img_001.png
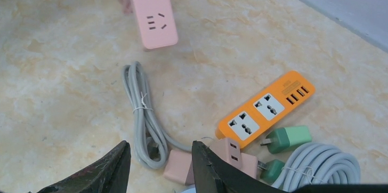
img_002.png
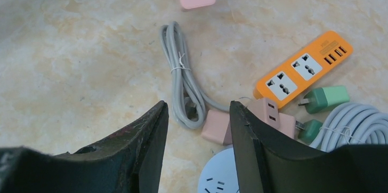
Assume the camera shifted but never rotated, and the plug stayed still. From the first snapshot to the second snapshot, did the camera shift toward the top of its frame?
no
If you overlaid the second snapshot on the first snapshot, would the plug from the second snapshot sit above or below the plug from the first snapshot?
above
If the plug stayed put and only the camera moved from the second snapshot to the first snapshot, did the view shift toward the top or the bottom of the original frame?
the top
